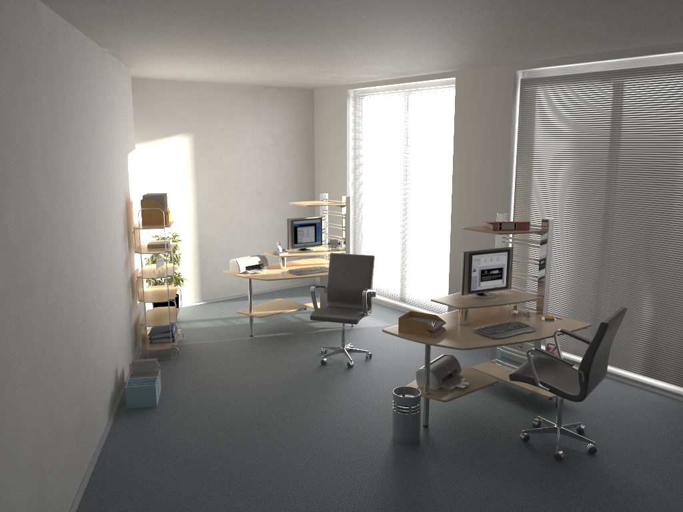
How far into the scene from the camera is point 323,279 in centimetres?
733

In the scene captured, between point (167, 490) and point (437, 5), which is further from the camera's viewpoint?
point (167, 490)

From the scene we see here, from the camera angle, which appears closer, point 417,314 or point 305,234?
point 417,314

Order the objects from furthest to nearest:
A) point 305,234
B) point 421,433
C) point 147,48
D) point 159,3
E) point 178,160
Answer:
point 178,160
point 305,234
point 147,48
point 421,433
point 159,3

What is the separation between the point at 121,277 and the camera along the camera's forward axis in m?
5.48

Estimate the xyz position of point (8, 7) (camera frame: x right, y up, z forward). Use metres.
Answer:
(-1.61, 1.20, 2.85)

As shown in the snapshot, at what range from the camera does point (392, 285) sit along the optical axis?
8069 mm

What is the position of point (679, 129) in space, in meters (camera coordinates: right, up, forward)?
(2.84, 1.06, 4.96)

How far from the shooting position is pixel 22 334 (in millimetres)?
2882

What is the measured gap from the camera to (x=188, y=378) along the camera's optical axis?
5.63 m

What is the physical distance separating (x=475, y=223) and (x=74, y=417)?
4.59 m

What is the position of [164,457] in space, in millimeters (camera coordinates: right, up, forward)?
(-1260, -1435, 4208)

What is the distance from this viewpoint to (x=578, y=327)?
477 cm

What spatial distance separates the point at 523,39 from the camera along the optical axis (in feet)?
15.1

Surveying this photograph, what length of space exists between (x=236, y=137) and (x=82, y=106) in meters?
4.03

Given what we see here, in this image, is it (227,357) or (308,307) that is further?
(308,307)

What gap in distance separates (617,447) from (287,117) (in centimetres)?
621

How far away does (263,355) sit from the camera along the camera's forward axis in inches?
245

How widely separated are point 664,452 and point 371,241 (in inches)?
193

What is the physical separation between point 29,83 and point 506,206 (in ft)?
15.5

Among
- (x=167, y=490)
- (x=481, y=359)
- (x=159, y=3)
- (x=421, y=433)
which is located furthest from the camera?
(x=481, y=359)

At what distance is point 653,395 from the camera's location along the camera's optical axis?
5.24 metres

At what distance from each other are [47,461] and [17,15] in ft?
7.62
